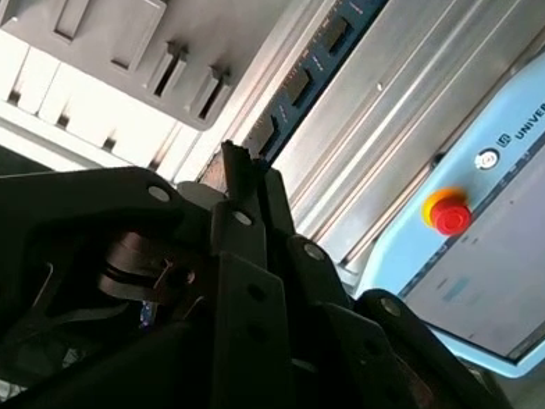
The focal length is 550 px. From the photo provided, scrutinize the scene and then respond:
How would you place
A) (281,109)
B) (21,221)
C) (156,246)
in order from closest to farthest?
(21,221) < (156,246) < (281,109)

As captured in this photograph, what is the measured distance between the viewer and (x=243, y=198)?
14.1 cm

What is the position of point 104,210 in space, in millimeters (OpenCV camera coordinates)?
(-31, 1, 101)

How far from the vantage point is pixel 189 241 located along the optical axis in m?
0.117

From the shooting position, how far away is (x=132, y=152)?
0.435 meters

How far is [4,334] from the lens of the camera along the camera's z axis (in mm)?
70

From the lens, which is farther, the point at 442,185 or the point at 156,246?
the point at 442,185

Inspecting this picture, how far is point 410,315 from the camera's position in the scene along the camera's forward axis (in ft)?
0.426

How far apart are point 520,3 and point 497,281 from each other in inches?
9.15

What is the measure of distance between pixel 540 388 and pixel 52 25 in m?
2.059

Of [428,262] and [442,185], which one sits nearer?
[442,185]

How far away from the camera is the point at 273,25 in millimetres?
395

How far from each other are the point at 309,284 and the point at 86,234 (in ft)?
0.157

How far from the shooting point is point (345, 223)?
0.496 meters

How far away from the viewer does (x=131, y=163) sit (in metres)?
0.440

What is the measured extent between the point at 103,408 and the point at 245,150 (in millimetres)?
112

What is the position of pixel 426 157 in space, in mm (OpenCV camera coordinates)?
(125, -38, 473)

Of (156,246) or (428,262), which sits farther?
(428,262)

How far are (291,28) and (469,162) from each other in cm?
16.9

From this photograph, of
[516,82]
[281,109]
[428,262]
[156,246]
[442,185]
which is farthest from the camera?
[428,262]

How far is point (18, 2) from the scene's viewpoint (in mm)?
350

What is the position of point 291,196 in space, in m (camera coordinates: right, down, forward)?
(0.015, -0.006, 0.477)

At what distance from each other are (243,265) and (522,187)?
413 millimetres
